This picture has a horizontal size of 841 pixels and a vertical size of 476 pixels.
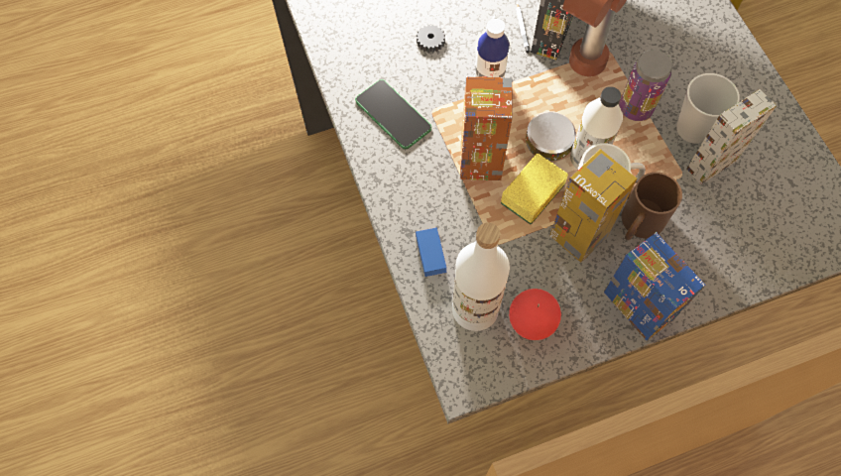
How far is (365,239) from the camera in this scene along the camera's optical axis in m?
2.250

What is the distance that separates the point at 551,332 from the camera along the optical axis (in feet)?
4.055

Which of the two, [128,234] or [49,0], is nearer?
[128,234]

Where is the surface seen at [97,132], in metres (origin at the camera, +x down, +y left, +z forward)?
(-0.317, 0.970, 2.398)

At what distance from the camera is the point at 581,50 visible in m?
1.445

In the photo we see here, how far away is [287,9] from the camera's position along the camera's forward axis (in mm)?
1880

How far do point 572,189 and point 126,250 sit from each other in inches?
59.10

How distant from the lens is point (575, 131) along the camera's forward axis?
1392 millimetres

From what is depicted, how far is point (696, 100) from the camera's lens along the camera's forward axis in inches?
55.39

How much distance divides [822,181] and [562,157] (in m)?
0.452

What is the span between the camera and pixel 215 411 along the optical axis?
2059 mm

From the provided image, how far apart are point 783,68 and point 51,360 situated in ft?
7.538

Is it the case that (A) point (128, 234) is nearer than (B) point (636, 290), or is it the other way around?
(B) point (636, 290)

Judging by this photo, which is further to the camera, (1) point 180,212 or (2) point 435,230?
(1) point 180,212

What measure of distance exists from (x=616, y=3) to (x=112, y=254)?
1573 mm

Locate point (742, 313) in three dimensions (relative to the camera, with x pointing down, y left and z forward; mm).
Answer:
(205, -868, 2154)

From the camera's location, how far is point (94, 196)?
2311 mm
